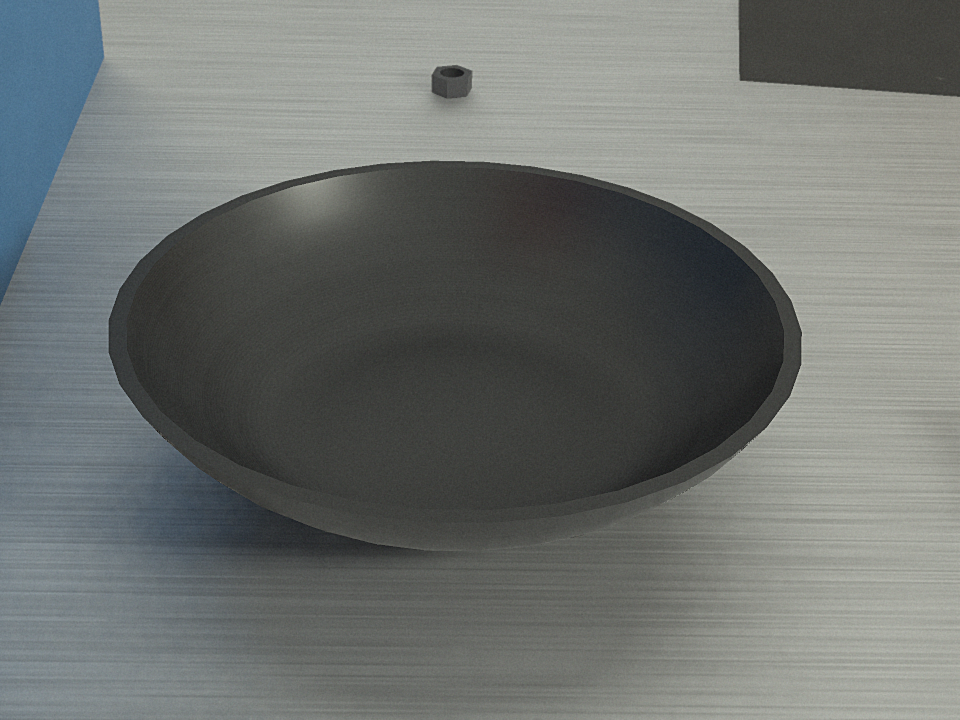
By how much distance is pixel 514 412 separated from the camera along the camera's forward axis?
0.975 ft

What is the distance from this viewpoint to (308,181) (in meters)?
0.32

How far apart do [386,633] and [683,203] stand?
160 mm

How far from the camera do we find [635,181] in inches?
15.24

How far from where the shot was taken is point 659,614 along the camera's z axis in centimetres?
25.8

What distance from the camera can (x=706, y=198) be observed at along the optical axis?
380mm

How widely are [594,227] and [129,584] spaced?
4.68 inches

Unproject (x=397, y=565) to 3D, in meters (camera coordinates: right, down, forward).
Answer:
(-0.013, 0.033, 0.267)

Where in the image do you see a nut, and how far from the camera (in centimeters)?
(451,81), 42.2 centimeters

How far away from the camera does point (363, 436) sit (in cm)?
29.0

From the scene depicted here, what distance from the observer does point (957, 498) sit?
0.937ft

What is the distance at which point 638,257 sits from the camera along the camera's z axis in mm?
320

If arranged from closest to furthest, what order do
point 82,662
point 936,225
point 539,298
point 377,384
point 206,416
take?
point 82,662 → point 206,416 → point 377,384 → point 539,298 → point 936,225

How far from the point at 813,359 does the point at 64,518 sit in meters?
0.15

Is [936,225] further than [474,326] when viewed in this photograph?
Yes

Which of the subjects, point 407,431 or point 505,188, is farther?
point 505,188

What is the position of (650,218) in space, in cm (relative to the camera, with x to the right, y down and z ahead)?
(3.3, -2.8, 32.0)

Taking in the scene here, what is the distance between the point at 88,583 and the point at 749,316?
0.12 meters
